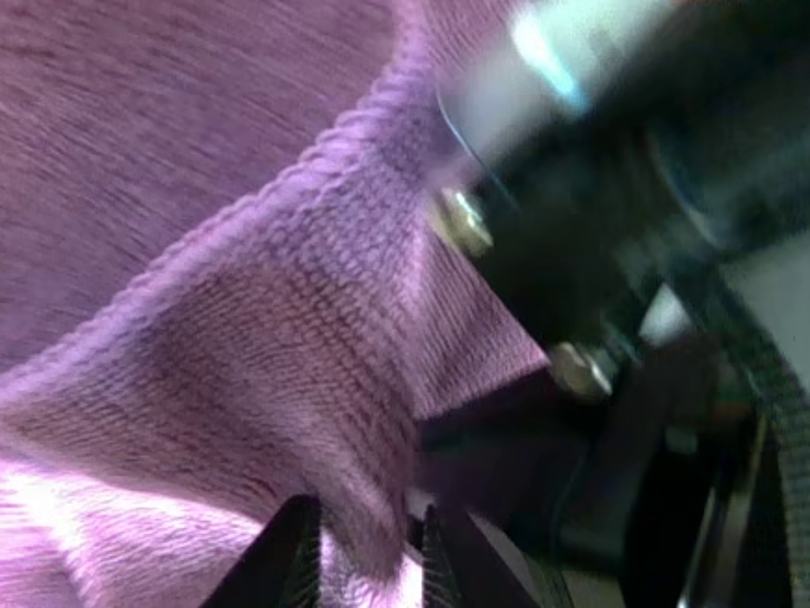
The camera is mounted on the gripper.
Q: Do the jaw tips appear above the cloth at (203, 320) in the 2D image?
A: no
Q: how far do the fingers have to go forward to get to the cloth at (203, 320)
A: approx. 40 mm
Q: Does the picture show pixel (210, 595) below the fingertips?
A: yes
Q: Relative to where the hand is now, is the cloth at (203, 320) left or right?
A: left
